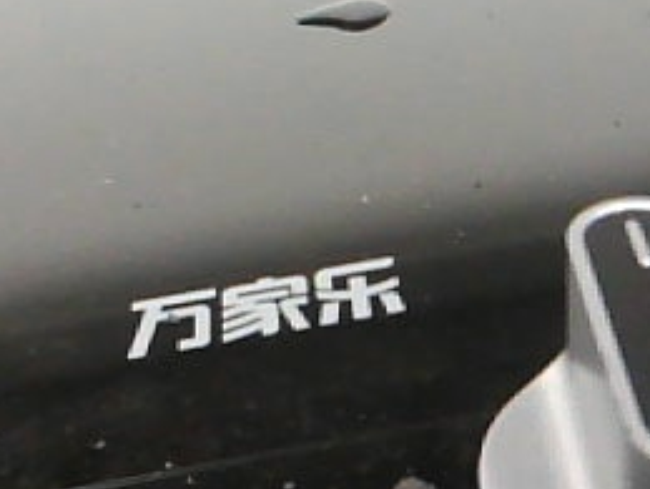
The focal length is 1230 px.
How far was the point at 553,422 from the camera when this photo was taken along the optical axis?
0.465 ft

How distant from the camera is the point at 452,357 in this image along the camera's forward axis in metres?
0.19

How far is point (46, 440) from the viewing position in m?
0.19

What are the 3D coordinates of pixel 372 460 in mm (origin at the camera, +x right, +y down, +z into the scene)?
(7, 30, 174)

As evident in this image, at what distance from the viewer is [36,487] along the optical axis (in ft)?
0.59

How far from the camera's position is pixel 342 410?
0.18 metres

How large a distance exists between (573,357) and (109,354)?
0.297 feet

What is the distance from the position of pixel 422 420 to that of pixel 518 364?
1.8 centimetres

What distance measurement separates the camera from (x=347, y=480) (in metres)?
0.17

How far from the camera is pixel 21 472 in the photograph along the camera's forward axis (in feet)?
0.60

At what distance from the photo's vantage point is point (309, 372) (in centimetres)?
19.1

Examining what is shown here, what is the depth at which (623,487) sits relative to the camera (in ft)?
0.40

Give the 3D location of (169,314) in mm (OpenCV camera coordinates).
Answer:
(-26, 12, 210)

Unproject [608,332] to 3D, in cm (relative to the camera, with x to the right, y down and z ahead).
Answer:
(2.9, 0.9, 12.8)
